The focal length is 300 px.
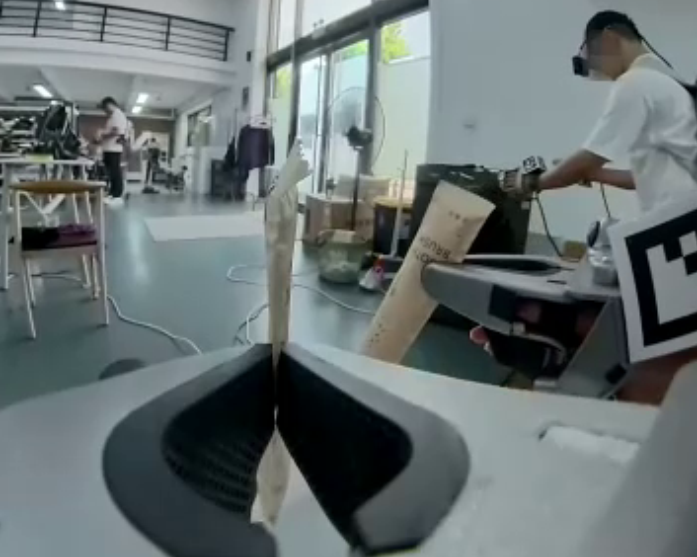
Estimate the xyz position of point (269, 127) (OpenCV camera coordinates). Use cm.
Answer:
(-114.8, -227.2, 401.4)

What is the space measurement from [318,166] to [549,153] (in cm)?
280.5

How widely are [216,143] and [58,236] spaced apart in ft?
17.10

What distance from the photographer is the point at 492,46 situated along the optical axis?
174.9 cm

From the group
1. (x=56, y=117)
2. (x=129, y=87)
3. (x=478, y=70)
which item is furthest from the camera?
(x=129, y=87)

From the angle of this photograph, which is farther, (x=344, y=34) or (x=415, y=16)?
(x=344, y=34)

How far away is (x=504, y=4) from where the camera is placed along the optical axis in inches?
61.32

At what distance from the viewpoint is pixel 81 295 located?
50.09 inches

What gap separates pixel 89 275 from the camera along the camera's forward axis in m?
1.35

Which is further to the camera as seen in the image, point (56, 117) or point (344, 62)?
point (344, 62)

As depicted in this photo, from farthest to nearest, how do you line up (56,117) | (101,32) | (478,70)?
(101,32), (478,70), (56,117)

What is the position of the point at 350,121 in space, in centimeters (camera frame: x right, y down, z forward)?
(8.6, -183.5, 324.5)

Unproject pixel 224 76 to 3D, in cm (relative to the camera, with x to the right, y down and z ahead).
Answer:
(-223.1, -373.9, 436.8)

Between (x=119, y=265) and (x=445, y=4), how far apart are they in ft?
10.73

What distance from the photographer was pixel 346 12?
280.2 cm

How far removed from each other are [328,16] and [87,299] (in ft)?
13.82

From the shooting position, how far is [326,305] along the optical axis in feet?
6.03

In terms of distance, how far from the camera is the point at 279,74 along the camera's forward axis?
401.7 cm

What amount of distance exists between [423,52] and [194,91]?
4966 millimetres

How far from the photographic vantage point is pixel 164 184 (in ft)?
18.31

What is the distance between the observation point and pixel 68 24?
234.8cm

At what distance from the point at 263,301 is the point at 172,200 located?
11.859ft

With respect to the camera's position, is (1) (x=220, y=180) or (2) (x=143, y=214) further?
(1) (x=220, y=180)
